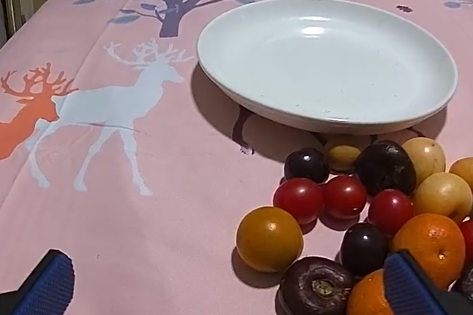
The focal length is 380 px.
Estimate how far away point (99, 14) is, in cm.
51.2
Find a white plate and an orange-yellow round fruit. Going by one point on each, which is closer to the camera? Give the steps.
White plate: at (312, 64), depth ≈ 37.3 cm
Orange-yellow round fruit: at (268, 233), depth ≈ 20.2 cm
Comparison: 20.2 < 37.3
Answer: orange-yellow round fruit
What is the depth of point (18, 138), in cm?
31.0
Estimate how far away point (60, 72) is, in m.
0.391
